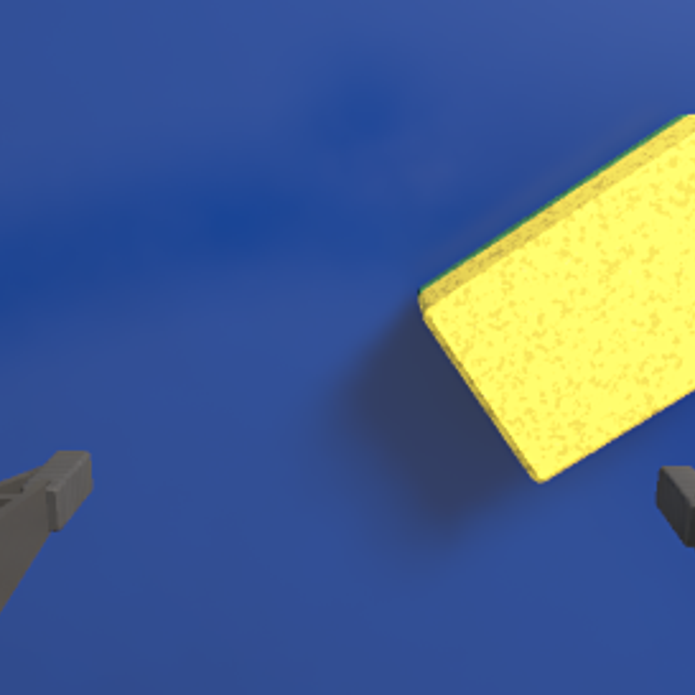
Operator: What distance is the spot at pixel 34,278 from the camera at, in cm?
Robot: 24.7
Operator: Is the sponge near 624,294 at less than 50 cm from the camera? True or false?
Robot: True
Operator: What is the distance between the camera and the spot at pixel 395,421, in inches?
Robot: 10.1
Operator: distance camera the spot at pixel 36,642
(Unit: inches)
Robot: 11.0
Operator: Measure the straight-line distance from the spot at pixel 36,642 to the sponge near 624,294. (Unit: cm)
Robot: 21.6
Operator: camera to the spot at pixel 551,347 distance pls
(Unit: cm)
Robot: 21.7
